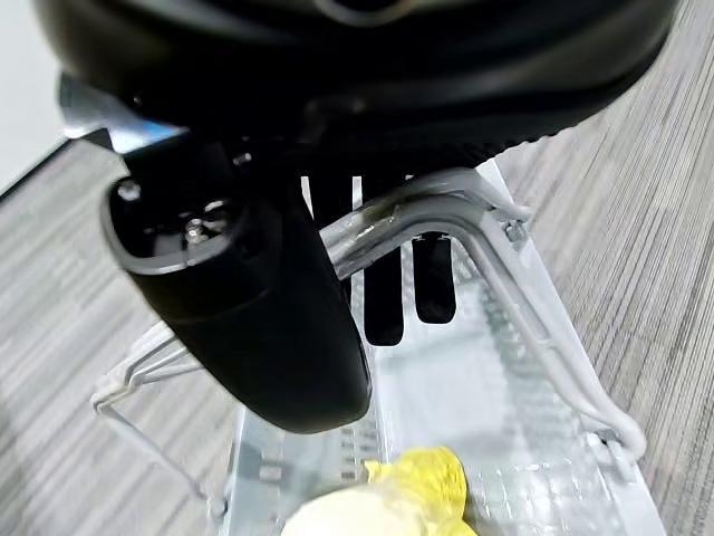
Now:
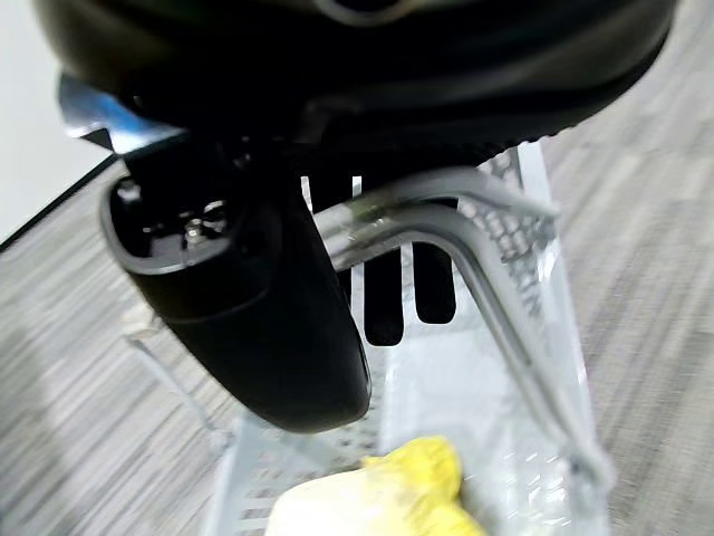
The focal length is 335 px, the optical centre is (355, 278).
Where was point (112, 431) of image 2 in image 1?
[32, 391]
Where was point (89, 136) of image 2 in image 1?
on the gripper
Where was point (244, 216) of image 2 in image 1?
on the gripper
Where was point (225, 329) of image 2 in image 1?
on the gripper
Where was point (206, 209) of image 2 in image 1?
on the gripper
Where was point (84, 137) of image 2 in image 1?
on the gripper
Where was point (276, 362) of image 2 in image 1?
on the gripper
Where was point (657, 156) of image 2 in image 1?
hidden
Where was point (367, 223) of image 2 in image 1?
moved
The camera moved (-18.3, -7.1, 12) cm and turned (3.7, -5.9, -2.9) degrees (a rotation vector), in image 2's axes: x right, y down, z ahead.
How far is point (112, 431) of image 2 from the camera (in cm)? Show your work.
Same point in image 1: (32, 391)
Lens distortion: small
With the camera's turn undone = (32, 391) rotated by (-3.7, 5.9, 2.9) degrees = (82, 390)
Parallax in y = 390 − 431 = -41 px
Pixels from centre = 390 − 278 = 112 px
Depth = (focal length × move down − pixels from centre × move ahead) / parallax = (335 × (-7.1) − 112 × 12) / (-41) = (-2378.5 − 1344) / (-41) = -3722.5 / (-41) = 90.8 cm
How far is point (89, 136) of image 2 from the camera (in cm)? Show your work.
Same point in image 1: it moves with the camera, so can't triangulate
Depth by eye ≈ 5.7 cm
